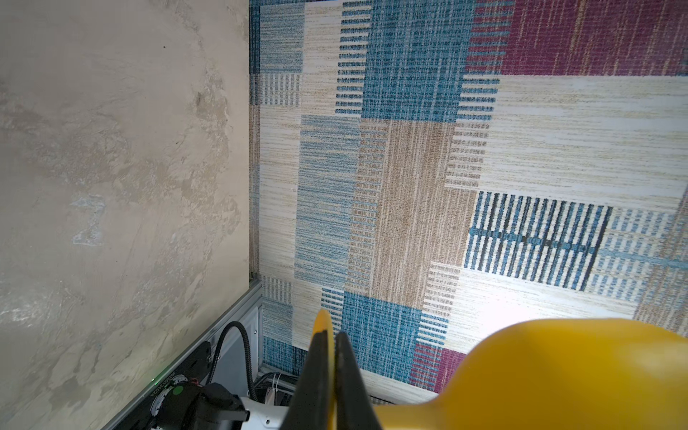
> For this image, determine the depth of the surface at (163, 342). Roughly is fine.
40 centimetres.
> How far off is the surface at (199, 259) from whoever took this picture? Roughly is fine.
45 centimetres.
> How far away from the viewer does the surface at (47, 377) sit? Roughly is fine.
26 centimetres.
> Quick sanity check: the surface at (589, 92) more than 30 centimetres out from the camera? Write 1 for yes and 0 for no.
1
